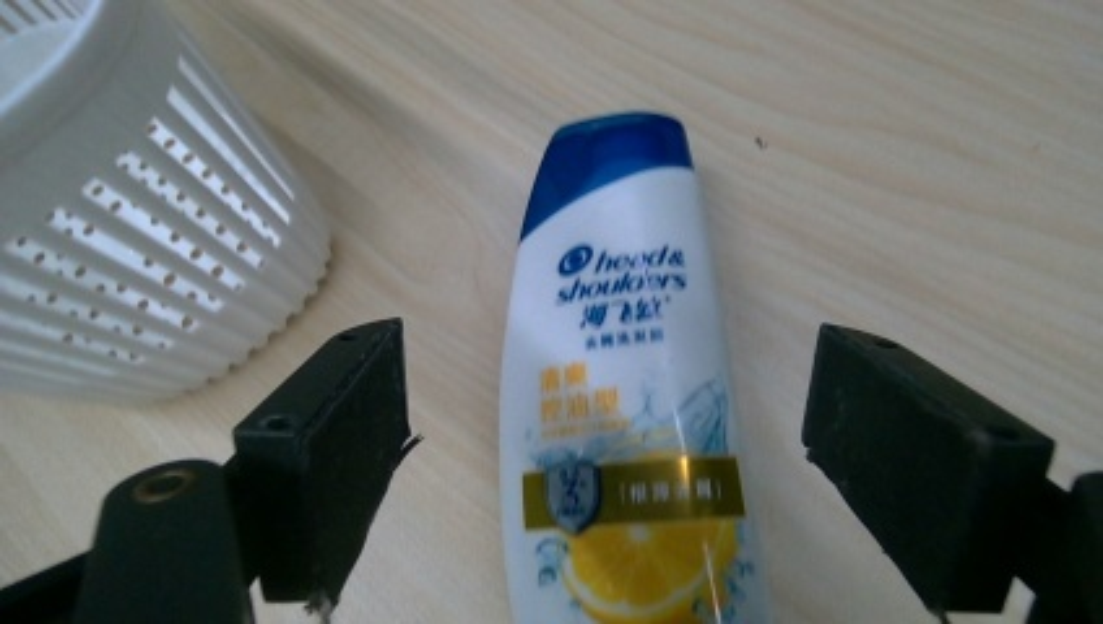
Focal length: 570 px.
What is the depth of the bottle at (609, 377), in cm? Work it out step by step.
Real size: about 5.5 cm
Edges: (502, 389), (727, 364)
Size in pixels = sqrt((727 - 502)^2 + (389 - 364)^2) = 226 px
Depth = focal length * real size / size in pixels = 570 * 5.5 / 226 = 13.9 cm
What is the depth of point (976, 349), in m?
0.161
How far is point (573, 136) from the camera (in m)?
0.164
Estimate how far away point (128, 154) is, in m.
0.111
